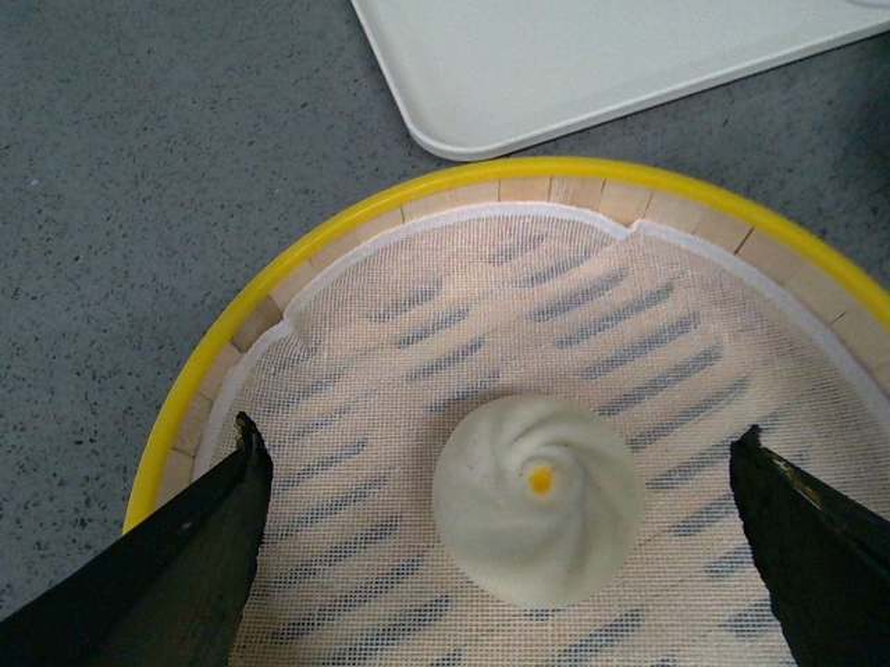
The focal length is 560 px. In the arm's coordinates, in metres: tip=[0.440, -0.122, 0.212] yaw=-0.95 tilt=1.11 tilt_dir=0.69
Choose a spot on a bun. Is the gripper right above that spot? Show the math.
Bun: at (538, 498)
Spot straight below the gripper: (499, 522)
Gap right in the image ≈ 0.011 m
Gap up in the image ≈ 0.005 m
Image right, in the arm's axes = (cos(yaw), sin(yaw)) = (cos(-0.95), sin(-0.95)) = (0.582, -0.813)
Image up, in the arm's axes = (-sin(yaw), cos(yaw)) = (0.813, 0.582)
Move = gap right * image right + gap up * image up = 0.011 * (0.582, -0.813) + 0.005 * (0.813, 0.582) = (0.010, -0.006) m
New position = tip + move = (0.440, -0.122) + (0.010, -0.006) = (0.450, -0.128) m
Length of the move = sqrt(0.010^2 + (-0.006)^2) = 0.012 m
Lined up (within 0.02 m)? 0.012 < 0.02, so yes
